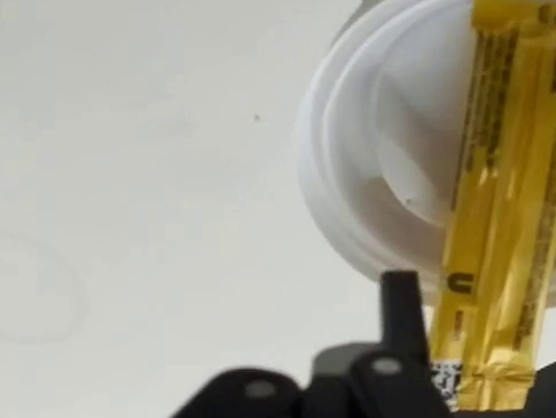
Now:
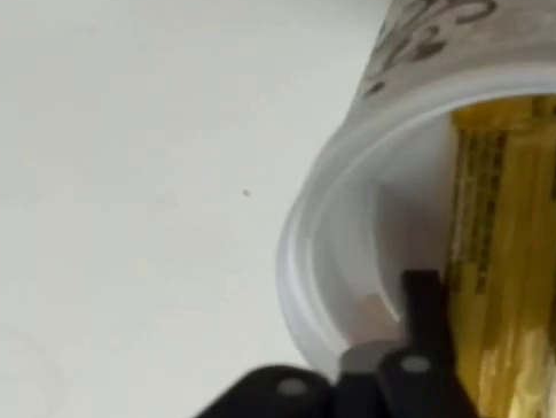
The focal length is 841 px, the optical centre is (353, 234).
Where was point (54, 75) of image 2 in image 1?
[86, 7]
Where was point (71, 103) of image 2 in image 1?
[101, 34]
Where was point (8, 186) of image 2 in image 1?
[42, 110]
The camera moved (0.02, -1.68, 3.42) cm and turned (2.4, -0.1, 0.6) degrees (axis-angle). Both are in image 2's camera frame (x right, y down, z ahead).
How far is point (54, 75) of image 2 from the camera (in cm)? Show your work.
Same point in image 1: (86, 7)
Lens distortion: small
With the camera's turn undone = (86, 7) rotated by (-2.4, 0.1, -0.6) degrees = (88, 47)
Shift in x = 88 - 54 = 34 px
Pixels from centre = 88 - 353 = -265 px
Depth = (focal length · move right - pixels from centre · move ahead) / shift = (841 · 0.02 - (-265) · 3.42) / 34 = (16.82 - (-906.3)) / 34 = 923.12 / 34 = 27.2 cm
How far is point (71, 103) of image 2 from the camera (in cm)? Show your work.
Same point in image 1: (101, 34)
Lens distortion: small
With the camera's turn undone = (101, 34) rotated by (-2.4, 0.1, -0.6) degrees = (103, 74)
Shift in x = 103 - 71 = 32 px
Pixels from centre = 103 - 353 = -250 px
Depth = (focal length · move right - pixels from centre · move ahead) / shift = (841 · 0.02 - (-250) · 3.42) / 32 = (16.82 - (-855)) / 32 = 871.82 / 32 = 27.2 cm
